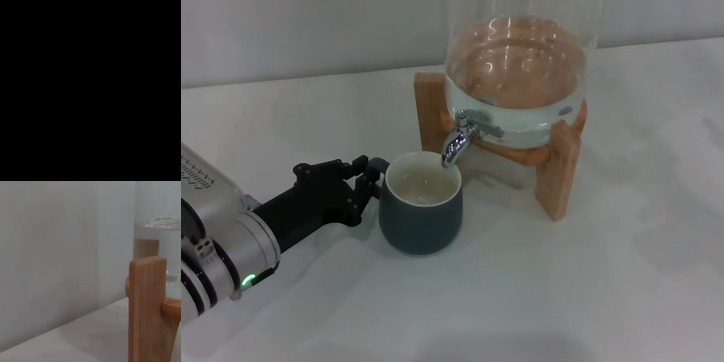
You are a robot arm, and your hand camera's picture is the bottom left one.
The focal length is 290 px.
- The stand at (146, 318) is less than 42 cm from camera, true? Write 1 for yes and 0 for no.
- 1
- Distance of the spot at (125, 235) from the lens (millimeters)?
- 526 mm
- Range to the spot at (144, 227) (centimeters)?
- 27.3 cm
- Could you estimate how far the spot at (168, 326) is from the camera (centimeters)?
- 26.6 cm
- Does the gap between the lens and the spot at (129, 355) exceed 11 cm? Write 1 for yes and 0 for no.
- 1
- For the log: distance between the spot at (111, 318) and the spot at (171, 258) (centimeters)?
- 22.3 cm
